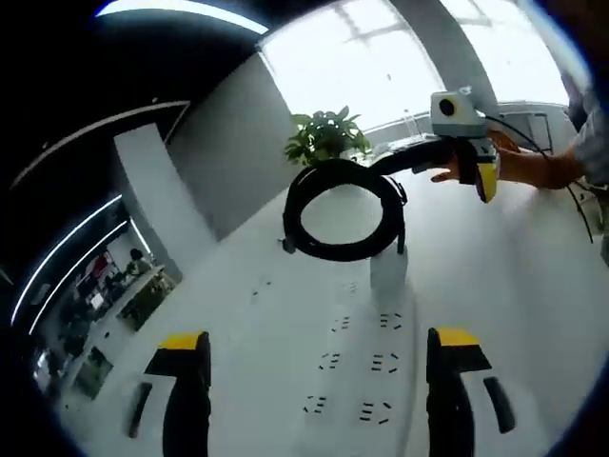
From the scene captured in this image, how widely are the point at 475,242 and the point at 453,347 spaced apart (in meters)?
0.223

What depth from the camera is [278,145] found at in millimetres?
2142

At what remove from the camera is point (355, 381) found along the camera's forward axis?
133 millimetres

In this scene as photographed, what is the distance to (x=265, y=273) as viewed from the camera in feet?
1.370

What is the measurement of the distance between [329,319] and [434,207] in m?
0.293

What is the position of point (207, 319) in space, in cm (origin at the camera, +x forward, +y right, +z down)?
(35.3, -21.9, 16.4)

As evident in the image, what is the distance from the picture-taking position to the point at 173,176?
213.7 centimetres

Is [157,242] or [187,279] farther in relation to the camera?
[157,242]

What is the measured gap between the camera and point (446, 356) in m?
0.064

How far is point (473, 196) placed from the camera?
11.90 inches

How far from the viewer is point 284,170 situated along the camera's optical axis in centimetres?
229.8

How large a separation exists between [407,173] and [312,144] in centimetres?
40.0

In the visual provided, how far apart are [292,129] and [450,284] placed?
2263mm

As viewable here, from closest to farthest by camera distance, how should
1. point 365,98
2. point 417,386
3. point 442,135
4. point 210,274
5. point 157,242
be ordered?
point 417,386
point 442,135
point 210,274
point 365,98
point 157,242

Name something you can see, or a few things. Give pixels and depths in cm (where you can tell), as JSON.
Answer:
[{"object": "white power strip", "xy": [363, 380], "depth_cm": 13.0}, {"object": "coiled black cable", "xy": [343, 214]}, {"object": "potted plant", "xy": [324, 135], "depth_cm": 71.9}]

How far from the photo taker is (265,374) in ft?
0.640

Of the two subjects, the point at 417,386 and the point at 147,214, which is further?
the point at 147,214

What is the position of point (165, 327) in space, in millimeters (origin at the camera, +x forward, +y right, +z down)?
(406, -410, 240)
